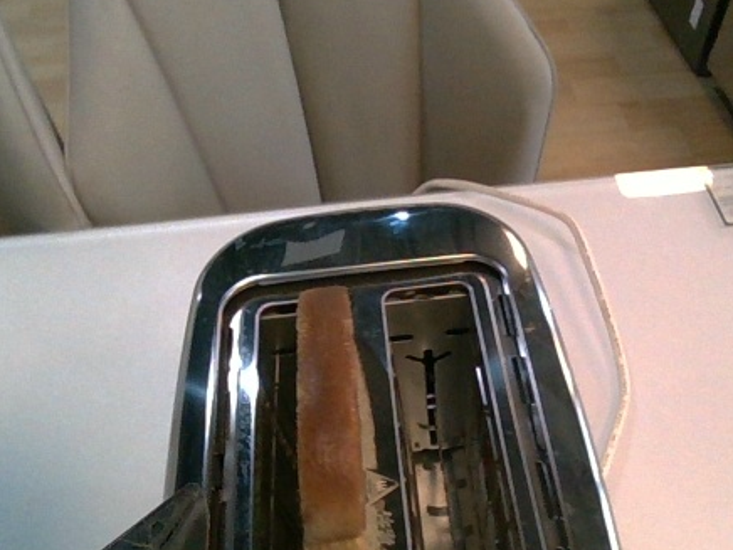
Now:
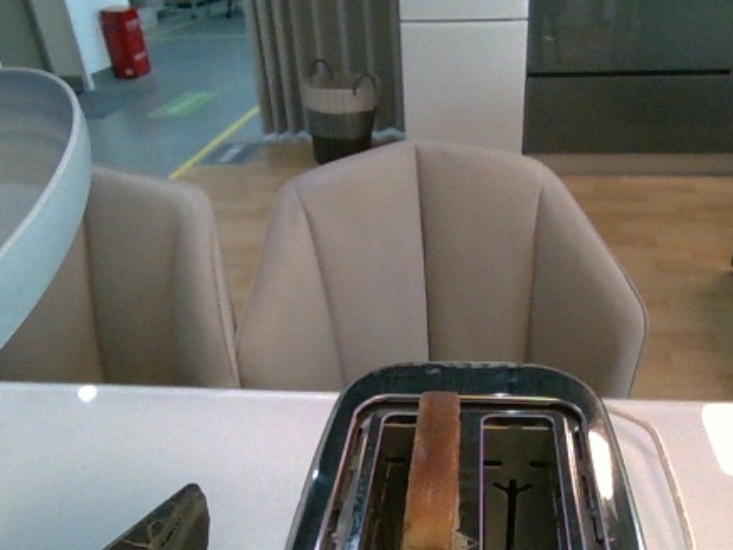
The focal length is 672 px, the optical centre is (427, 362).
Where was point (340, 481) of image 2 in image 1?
[216, 408]
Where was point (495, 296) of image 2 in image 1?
[376, 62]
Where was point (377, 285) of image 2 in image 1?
[231, 64]
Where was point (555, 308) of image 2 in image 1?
[449, 70]
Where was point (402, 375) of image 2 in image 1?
[273, 244]
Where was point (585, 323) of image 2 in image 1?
[485, 86]
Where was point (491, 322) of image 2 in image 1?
[376, 94]
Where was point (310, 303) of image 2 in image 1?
[151, 101]
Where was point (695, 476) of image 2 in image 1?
[617, 267]
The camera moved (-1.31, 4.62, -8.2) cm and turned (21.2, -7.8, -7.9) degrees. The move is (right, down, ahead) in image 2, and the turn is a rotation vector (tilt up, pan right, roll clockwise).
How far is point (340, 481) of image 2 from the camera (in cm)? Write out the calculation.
Same point in image 1: (216, 408)
Lens distortion: small
With the camera's turn undone = (216, 408) rotated by (-21.2, 7.8, 7.9) degrees = (277, 644)
Shift in y = 644 - 481 = 163 px
Pixels from centre = 644 - 362 = 282 px
Depth = (focal length × move down - pixels from centre × move ahead) / shift = (672 × 4.62 - 282 × (-8.2)) / 163 = (3104.64 - (-2312.4)) / 163 = 5417.04 / 163 = 33.2 cm
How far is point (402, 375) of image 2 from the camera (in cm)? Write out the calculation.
Same point in image 1: (273, 244)
Lens distortion: small
With the camera's turn undone = (273, 244) rotated by (-21.2, 7.8, 7.9) degrees = (368, 481)
Shift in y = 481 - 375 = 106 px
Pixels from centre = 481 - 362 = 119 px
Depth = (focal length × move down - pixels from centre × move ahead) / shift = (672 × 4.62 - 119 × (-8.2)) / 106 = (3104.64 - (-975.8)) / 106 = 4080.44 / 106 = 38.5 cm
